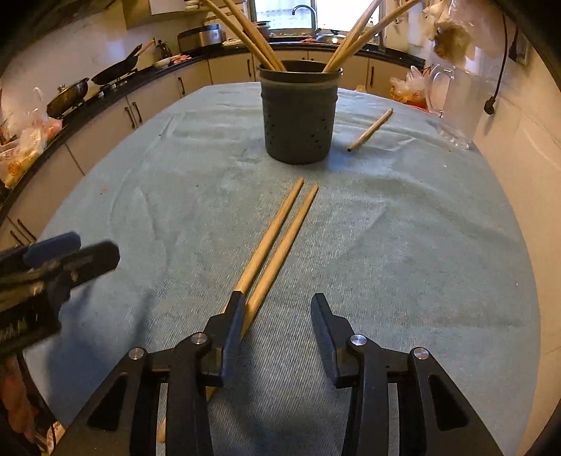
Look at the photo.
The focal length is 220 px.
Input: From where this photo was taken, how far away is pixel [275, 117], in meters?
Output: The camera is 0.179 meters from pixel [275, 117].
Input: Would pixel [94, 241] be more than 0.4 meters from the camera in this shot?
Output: No.
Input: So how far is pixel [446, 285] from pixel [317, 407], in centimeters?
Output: Close to 13.2 centimeters.
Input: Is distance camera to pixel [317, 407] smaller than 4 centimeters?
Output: No.
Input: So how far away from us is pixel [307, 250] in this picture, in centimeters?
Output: It's about 15.6 centimeters away.
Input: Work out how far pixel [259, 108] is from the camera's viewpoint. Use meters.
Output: Estimated at 0.316 meters.
